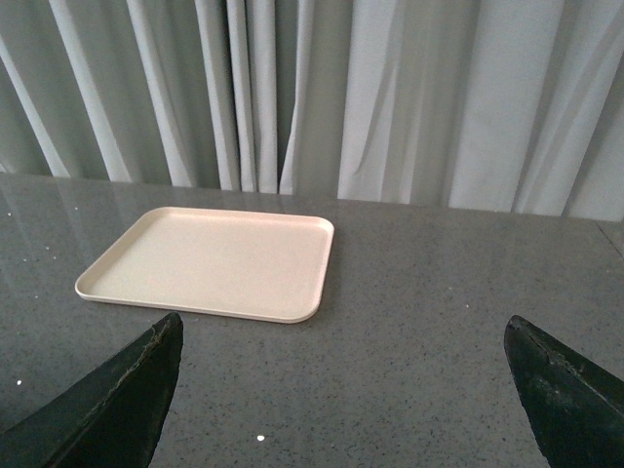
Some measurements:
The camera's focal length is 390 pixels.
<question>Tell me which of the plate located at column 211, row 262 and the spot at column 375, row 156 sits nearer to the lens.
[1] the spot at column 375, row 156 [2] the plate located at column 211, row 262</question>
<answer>[2]</answer>
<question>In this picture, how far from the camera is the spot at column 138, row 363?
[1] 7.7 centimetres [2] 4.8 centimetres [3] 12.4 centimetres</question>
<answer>[1]</answer>
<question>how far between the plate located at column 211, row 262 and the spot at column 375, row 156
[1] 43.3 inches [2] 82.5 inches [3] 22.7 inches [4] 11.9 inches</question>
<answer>[4]</answer>
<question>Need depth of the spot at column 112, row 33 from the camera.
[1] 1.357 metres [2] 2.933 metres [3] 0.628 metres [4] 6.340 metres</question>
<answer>[3]</answer>
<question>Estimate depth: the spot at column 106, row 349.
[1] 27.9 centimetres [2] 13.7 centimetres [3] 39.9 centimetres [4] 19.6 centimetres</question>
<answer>[3]</answer>
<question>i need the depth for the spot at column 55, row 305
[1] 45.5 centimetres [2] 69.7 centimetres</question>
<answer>[1]</answer>
